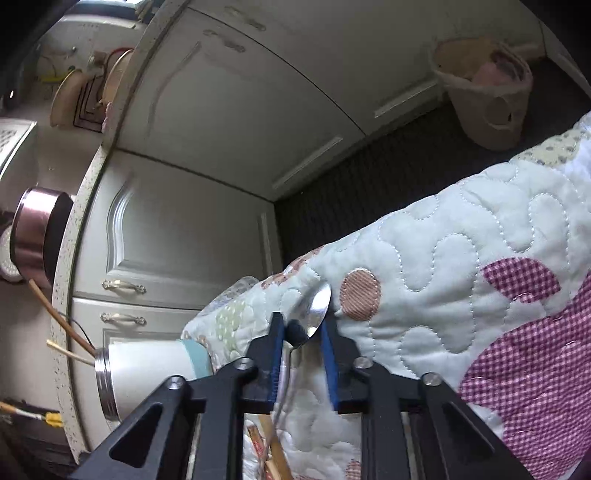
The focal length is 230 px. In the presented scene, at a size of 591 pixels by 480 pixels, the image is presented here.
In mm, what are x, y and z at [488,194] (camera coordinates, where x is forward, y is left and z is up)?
(70, -83, 30)

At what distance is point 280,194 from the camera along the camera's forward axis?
0.881 m

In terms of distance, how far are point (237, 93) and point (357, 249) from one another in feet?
1.825

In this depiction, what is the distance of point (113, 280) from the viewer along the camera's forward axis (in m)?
0.385

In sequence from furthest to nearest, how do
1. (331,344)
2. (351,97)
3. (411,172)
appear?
(411,172) > (351,97) > (331,344)

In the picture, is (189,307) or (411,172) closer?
(189,307)

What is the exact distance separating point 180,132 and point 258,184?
362mm

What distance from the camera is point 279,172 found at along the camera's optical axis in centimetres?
76.7

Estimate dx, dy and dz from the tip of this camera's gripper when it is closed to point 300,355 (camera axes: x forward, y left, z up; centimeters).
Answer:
(0.1, -0.1, -2.0)

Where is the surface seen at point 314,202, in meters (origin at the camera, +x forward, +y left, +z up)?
(0.835, -0.063, 0.226)

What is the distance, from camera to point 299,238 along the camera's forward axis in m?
0.845

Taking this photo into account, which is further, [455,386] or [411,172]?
[411,172]

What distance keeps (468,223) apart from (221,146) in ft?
2.249

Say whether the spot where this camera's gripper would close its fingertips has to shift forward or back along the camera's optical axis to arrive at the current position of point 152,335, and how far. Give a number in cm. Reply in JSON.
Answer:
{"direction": "forward", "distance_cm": 28.7}

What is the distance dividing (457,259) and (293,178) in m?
0.788

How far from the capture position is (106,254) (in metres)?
0.387

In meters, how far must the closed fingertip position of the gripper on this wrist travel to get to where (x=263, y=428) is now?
0.098

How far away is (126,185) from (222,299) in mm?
435

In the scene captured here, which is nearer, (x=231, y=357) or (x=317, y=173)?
(x=231, y=357)

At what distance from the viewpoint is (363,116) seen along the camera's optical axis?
566mm

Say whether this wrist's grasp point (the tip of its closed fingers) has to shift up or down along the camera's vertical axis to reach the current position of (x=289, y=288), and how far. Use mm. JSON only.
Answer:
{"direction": "up", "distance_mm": 20}

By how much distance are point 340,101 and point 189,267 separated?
2.008 feet

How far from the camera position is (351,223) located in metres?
0.709

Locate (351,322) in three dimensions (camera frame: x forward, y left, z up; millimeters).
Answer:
(109, -27, -30)

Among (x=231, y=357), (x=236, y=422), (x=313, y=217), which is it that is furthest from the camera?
(x=313, y=217)

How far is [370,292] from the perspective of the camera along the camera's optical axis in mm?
104

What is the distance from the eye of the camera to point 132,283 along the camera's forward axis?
417 mm
